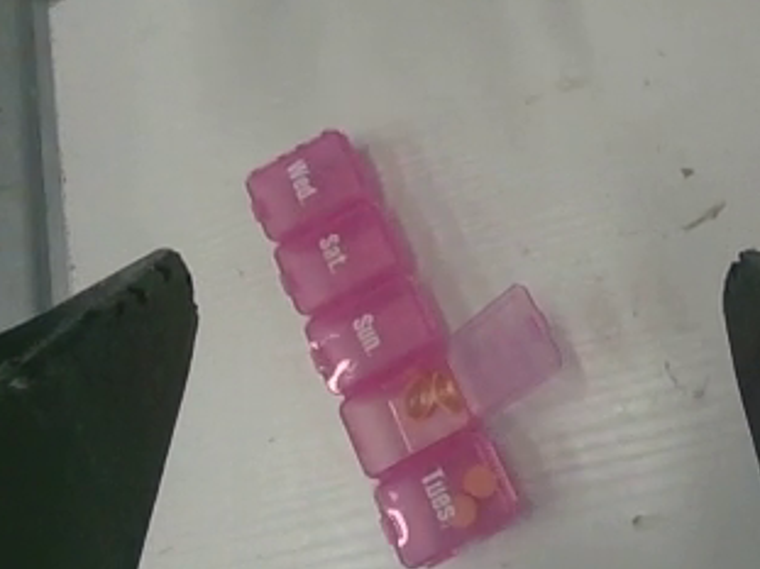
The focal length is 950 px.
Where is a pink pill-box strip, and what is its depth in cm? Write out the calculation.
Location: (421, 387)
Edges: (344, 135), (508, 527)
Size in pixels = sqrt((508 - 344)**2 + (527 - 135)**2) = 425 px
Physical size ~ 13.8 cm
Distance from the camera = focal length * physical size / size in pixels = 950 * 13.8 / 425 = 30.8 cm
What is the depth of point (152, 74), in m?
0.381
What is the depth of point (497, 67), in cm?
34.7
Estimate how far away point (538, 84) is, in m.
0.341
